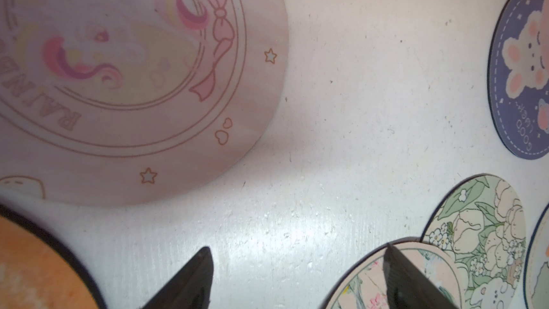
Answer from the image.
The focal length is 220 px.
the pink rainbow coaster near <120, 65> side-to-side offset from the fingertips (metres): left: 0.09
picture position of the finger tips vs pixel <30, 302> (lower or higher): higher
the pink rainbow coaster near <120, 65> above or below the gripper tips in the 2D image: above
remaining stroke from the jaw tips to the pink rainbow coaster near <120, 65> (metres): 0.05
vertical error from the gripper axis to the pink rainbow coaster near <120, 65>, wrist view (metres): up: 0.07
